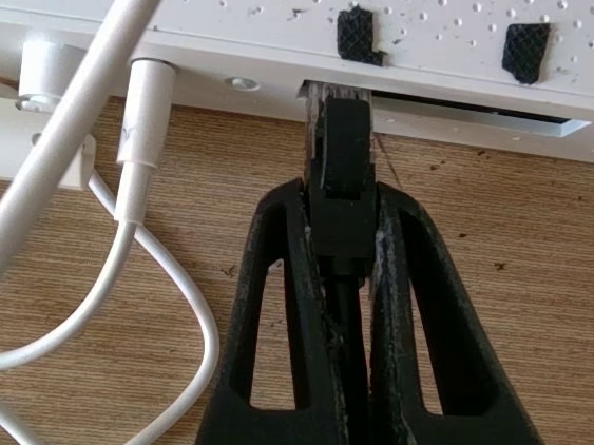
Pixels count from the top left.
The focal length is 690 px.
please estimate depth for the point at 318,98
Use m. 0.128 metres.
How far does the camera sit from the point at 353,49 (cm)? 12.2 centimetres.
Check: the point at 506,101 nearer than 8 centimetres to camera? No.
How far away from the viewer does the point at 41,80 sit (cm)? 12.5 centimetres.
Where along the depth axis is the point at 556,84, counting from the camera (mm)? 125 millimetres.
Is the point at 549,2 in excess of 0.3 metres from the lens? No.
